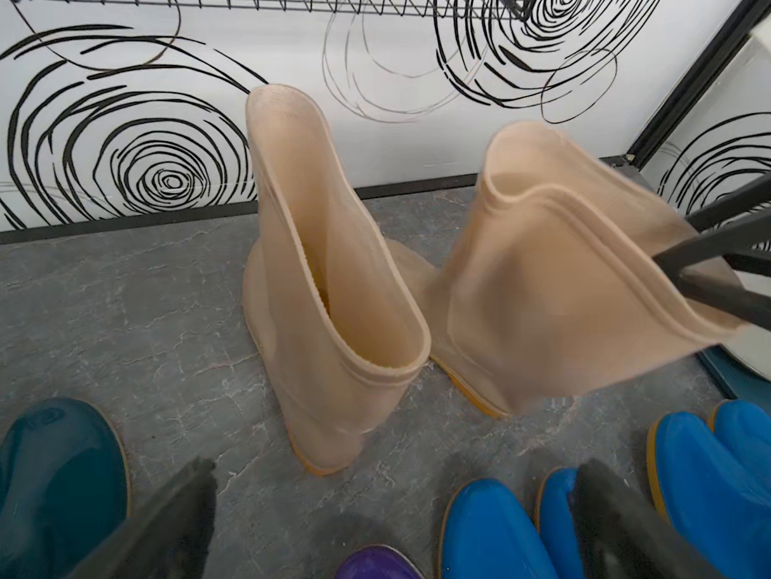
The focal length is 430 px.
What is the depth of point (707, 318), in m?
0.215
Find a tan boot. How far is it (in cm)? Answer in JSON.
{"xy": [550, 305], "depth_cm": 25.8}
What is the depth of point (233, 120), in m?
0.477
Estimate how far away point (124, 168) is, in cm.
47.1
